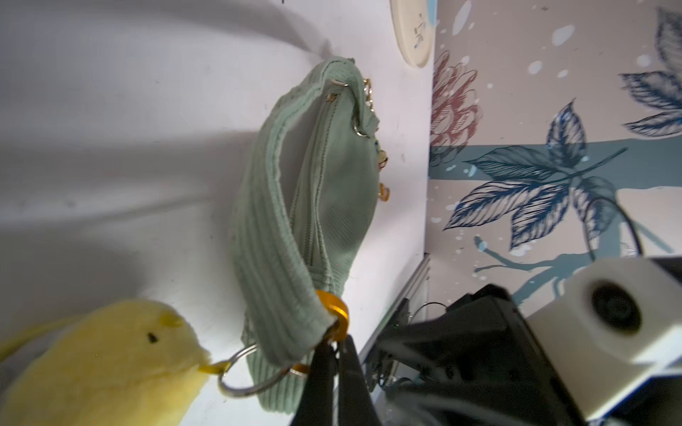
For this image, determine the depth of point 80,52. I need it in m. Roughly 0.105 m.
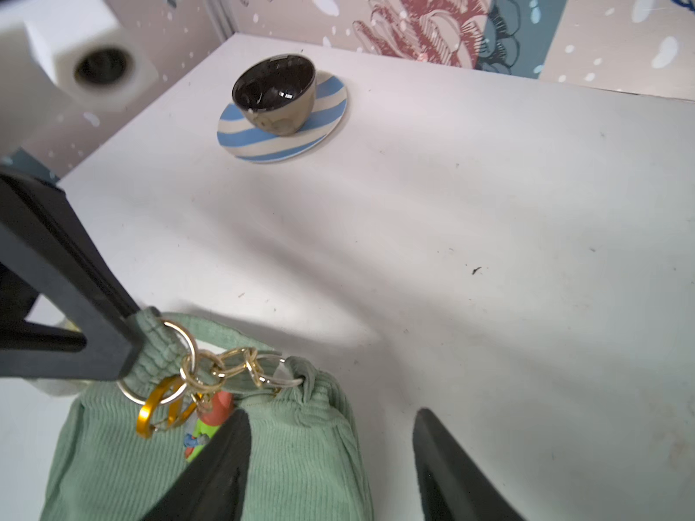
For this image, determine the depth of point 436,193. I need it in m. Roughly 0.329 m.
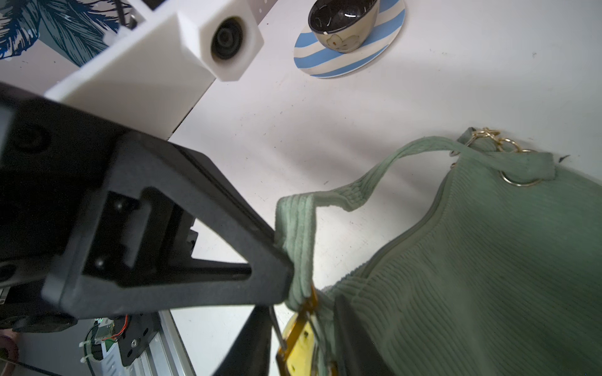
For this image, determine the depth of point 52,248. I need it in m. Roughly 0.075 m.
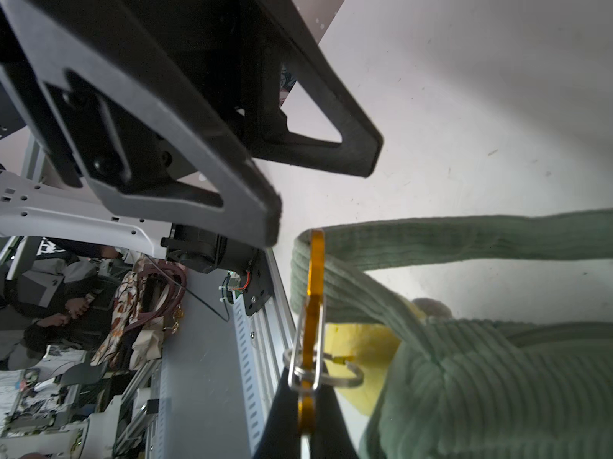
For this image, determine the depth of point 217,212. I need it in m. Roughly 0.070 m.
